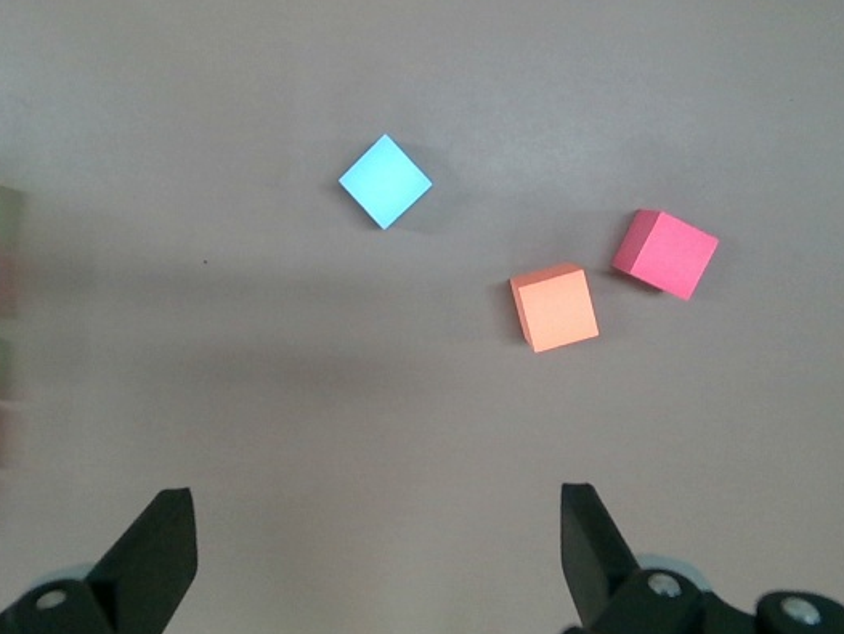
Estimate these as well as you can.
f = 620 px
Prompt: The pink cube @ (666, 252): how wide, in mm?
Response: 76 millimetres

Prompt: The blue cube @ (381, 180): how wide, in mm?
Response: 59 millimetres

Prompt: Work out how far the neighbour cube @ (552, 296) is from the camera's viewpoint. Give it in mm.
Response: 556 millimetres

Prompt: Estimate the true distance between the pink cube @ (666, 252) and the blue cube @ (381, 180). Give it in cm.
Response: 26.3 centimetres

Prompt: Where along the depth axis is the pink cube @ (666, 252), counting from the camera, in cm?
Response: 55.5 centimetres

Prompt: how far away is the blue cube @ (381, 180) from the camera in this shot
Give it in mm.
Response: 547 millimetres

